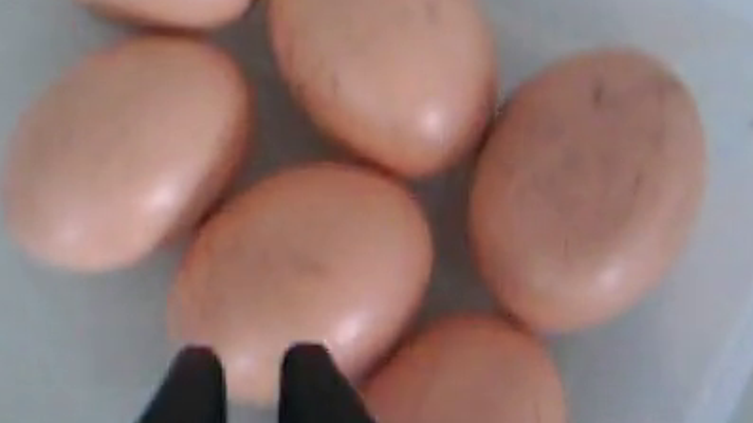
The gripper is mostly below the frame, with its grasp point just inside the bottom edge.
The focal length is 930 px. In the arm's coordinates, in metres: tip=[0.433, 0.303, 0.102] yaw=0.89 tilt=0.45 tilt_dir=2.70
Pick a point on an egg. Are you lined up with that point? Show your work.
Egg: pixel (300, 277)
Going straight down, the gripper lands at: (279, 357)
Offset right in the image: about 0.004 m
Offset up in the image: about 0.015 m
Image right, in the arm's axes = (cos(yaw), sin(yaw)) = (cos(0.89), sin(0.89)) = (0.629, 0.777)
Image up, in the arm's axes = (-sin(yaw), cos(yaw)) = (-0.777, 0.629)
Move = offset right * image right + offset up * image up = 0.004 * (0.629, 0.777) + 0.015 * (-0.777, 0.629) = (-0.009, 0.013) m
New position = tip + move = (0.433, 0.303) + (-0.009, 0.013) = (0.424, 0.316) m
Length of the move = sqrt((-0.009)^2 + 0.013^2) = 0.016 m
Lined up (within 0.02 m)? 0.016 < 0.02, so yes
